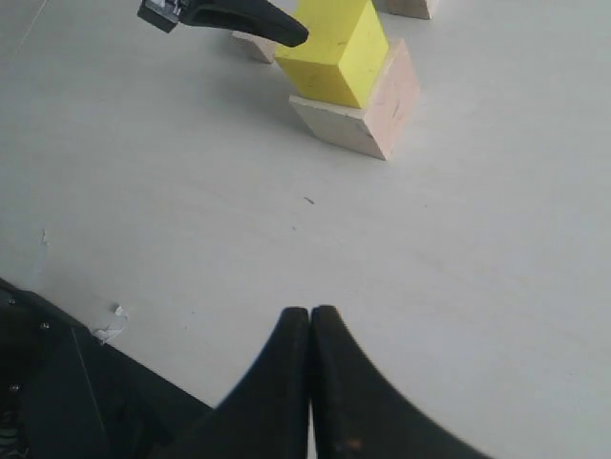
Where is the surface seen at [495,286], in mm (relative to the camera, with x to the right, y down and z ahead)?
(152, 60, 375)

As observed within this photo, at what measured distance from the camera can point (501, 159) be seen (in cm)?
40.8

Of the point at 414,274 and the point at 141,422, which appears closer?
the point at 414,274

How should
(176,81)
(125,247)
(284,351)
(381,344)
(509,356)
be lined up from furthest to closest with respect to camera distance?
(176,81) → (125,247) → (381,344) → (509,356) → (284,351)

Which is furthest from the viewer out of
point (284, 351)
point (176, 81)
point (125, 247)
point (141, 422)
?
point (176, 81)

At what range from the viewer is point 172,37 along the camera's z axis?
646 millimetres

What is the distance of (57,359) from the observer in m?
0.51

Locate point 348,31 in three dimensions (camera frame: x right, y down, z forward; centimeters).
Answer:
(3.3, -13.1, 34.4)

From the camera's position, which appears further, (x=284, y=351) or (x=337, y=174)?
(x=337, y=174)

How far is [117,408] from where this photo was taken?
1.647 feet

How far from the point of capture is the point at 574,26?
1.386 ft

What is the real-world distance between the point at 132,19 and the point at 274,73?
28.9 cm

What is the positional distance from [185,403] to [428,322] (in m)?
0.26

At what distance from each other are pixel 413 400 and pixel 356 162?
0.723 feet

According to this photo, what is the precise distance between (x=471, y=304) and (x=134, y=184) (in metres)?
0.41

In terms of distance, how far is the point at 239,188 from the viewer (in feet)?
1.68

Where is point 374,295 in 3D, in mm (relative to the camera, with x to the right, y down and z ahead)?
(62, 74, 412)

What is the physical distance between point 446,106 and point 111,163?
0.42m

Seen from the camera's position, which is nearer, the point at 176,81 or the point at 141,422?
the point at 141,422

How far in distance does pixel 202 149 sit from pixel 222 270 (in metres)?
0.15

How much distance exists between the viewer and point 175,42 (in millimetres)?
640

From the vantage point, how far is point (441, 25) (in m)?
0.48

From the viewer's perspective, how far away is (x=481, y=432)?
345 millimetres
